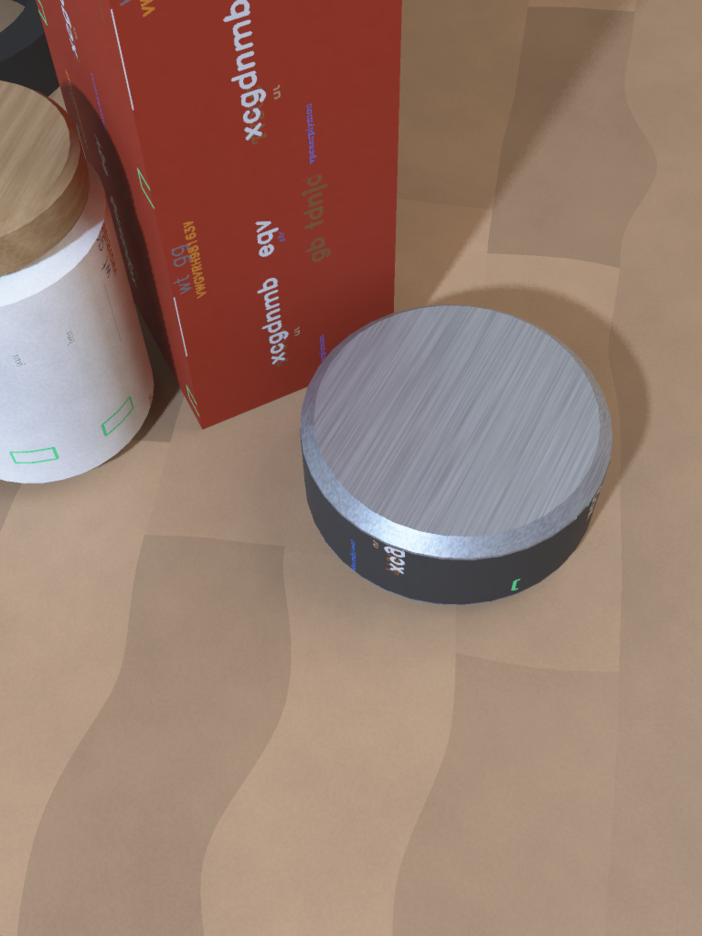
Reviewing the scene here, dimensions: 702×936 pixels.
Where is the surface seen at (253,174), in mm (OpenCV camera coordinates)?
(-24, -72, 270)

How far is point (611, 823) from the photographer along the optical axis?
27.4 centimetres

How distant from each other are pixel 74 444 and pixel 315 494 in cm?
7.2

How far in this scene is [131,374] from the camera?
317mm

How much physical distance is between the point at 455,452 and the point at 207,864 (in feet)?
0.40

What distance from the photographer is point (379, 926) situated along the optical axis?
10.31 inches

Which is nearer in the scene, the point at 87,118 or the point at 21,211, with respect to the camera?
the point at 21,211

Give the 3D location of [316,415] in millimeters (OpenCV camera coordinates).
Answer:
(-9, -14, 300)

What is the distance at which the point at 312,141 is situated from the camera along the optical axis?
0.890 feet

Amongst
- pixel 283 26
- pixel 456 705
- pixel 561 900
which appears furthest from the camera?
pixel 456 705

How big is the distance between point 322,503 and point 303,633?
0.121 feet

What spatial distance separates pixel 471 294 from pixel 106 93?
14.9 cm

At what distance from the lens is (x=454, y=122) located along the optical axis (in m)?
0.42

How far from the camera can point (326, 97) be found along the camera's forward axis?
26.3cm

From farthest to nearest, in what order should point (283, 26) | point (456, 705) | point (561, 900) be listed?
point (456, 705), point (561, 900), point (283, 26)

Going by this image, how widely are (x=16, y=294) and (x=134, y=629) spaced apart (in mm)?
97

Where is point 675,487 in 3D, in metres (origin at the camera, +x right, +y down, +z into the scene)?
(0.096, 0.006, 0.327)

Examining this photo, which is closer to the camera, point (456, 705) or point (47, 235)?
point (47, 235)

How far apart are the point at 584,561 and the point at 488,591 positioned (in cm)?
3.5

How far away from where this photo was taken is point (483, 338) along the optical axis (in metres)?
0.31

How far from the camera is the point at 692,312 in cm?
36.4

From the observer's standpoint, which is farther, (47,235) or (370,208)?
(370,208)

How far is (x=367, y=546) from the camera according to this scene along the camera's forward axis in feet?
0.95
